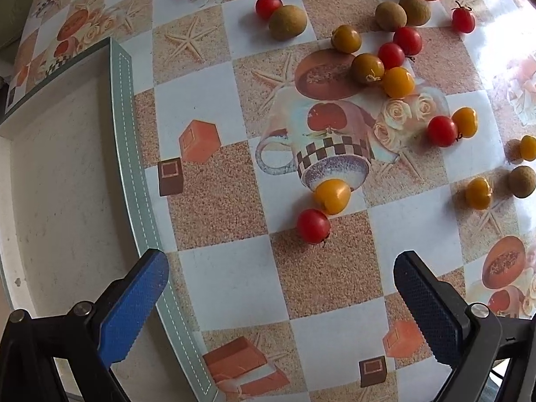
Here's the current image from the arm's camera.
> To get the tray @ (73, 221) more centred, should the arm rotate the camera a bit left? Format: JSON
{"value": "yes"}
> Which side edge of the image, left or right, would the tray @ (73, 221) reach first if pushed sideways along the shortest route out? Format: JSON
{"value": "left"}
